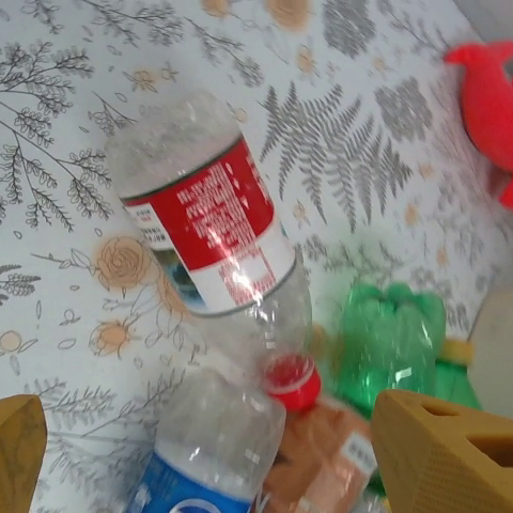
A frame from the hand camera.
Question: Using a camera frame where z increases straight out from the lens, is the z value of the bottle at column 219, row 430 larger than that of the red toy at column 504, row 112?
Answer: no

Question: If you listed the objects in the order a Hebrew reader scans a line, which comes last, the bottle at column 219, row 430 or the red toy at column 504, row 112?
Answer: the bottle

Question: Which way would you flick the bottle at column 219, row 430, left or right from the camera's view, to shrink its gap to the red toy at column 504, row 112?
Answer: right

